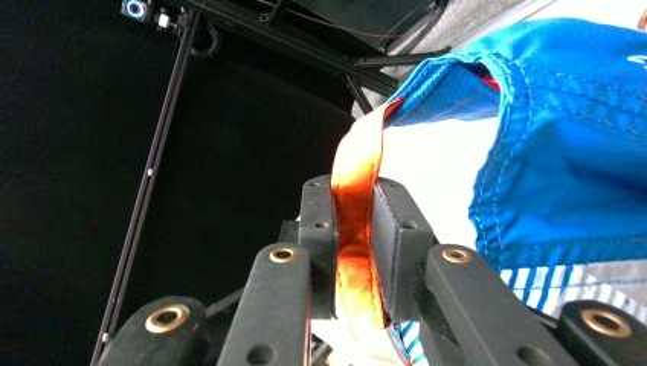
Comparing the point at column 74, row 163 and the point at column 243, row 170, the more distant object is the point at column 243, row 170.
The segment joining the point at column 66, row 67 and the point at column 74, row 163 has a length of 33.9 centimetres.
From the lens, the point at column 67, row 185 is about 106.4 centimetres away.
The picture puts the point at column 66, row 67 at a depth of 112.4 centimetres.
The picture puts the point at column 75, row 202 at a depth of 106.7 centimetres.
